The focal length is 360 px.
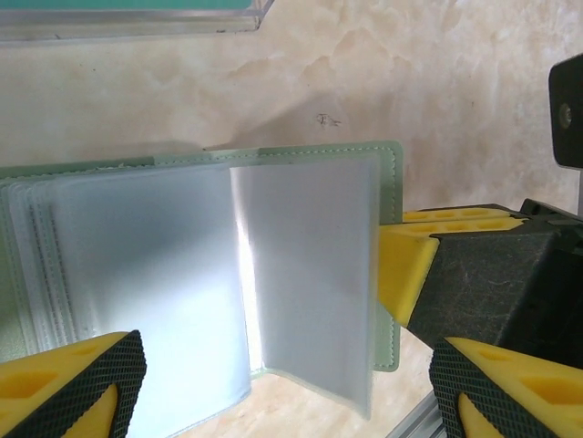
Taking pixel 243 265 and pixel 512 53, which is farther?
pixel 512 53

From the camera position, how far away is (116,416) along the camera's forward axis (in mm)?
82

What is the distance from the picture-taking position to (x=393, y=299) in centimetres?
13.2

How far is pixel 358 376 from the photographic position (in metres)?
0.128

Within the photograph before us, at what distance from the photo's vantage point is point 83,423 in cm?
6.9

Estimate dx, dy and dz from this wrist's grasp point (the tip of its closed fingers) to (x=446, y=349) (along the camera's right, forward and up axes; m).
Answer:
(0.039, -0.007, 0.003)

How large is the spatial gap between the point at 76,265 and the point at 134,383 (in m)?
0.046

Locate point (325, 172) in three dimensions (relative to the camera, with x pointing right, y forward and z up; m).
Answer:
(0.014, 0.123, 0.017)

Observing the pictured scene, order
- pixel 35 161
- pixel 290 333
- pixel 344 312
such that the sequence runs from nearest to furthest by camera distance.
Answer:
pixel 35 161
pixel 344 312
pixel 290 333

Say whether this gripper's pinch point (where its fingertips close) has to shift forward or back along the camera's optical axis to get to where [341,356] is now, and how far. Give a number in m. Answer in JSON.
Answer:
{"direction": "forward", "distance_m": 0.038}

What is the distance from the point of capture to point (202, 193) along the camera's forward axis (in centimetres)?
13.2

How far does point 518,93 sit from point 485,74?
67mm

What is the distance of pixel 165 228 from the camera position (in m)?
0.125

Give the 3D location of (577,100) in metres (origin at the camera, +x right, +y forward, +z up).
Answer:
(0.102, 0.123, 0.042)

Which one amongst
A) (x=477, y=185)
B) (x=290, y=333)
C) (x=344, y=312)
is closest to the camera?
(x=344, y=312)

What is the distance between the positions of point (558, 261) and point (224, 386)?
5.13 inches

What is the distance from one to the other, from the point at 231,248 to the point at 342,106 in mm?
95

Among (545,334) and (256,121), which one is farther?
(256,121)

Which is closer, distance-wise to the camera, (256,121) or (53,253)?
(53,253)

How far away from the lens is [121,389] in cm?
8.4

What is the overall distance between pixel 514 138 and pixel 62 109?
346 mm

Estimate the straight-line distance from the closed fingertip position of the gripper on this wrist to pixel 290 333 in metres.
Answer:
0.057

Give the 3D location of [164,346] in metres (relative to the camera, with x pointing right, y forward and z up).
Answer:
(-0.044, 0.129, -0.045)

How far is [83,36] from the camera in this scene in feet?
0.365

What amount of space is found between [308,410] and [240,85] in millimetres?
168

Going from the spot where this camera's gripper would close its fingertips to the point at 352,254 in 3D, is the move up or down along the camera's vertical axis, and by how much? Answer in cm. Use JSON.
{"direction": "up", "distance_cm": 2.3}

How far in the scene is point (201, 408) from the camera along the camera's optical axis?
0.143 meters
